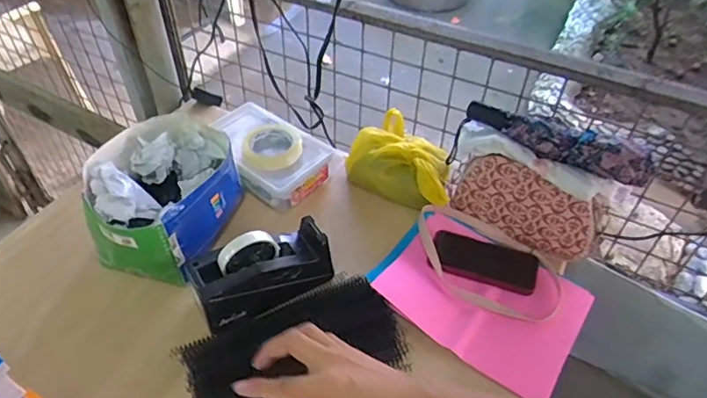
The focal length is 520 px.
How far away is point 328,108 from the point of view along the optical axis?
1.040 meters

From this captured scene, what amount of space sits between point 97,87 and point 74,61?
9.5 centimetres

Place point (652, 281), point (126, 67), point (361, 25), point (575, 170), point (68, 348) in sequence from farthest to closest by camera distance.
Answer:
point (652, 281) → point (126, 67) → point (361, 25) → point (575, 170) → point (68, 348)

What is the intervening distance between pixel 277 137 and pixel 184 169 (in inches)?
7.65

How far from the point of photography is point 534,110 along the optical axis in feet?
2.894

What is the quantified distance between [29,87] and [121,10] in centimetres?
74.7

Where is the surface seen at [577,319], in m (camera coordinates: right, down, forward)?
(0.347, 0.186, 0.802)

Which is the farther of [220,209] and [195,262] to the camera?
[220,209]

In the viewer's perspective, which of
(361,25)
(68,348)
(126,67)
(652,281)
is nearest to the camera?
(68,348)

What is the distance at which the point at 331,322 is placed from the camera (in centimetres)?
73.7

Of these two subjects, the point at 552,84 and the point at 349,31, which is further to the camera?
the point at 349,31

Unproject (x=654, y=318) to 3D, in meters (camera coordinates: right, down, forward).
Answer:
(0.566, 0.224, 0.974)

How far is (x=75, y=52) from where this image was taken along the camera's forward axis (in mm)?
1270

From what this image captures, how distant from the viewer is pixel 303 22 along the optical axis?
0.924m

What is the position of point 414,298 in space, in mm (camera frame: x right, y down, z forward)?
(96, 155, 804)

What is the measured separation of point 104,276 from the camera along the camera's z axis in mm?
811

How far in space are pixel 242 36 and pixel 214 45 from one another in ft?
0.297

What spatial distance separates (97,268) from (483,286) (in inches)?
24.49

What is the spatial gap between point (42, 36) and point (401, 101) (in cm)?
101.9

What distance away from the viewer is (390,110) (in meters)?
0.976

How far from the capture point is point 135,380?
0.713 meters

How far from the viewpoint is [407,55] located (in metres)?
0.881

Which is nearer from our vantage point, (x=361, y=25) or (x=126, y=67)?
(x=361, y=25)
